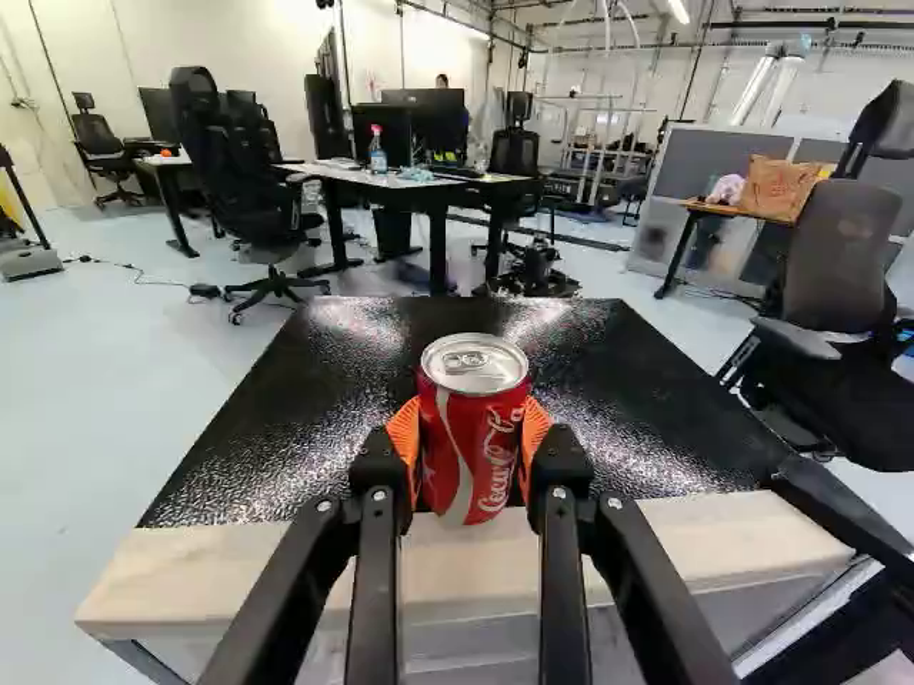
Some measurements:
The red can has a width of 4.8 cm.
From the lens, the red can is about 16.3 cm away.
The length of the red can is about 11.1 cm.
